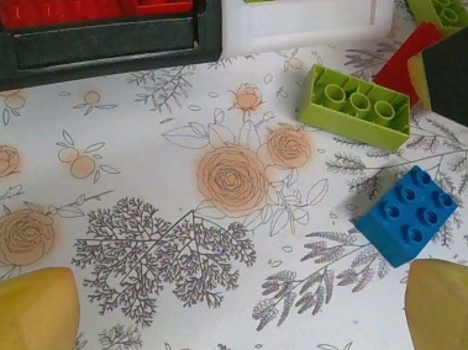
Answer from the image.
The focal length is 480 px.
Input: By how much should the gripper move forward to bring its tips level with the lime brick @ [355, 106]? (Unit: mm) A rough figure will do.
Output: 186
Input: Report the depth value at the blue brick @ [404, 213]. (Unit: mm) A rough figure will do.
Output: 252
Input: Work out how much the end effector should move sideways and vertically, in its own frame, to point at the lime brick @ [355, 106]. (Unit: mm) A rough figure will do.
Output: 69 right and 48 down
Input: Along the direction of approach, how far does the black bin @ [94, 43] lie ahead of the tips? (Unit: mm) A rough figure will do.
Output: 159
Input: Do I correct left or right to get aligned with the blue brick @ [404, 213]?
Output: right
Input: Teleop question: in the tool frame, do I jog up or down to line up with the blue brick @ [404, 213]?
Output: down
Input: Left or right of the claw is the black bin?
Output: left
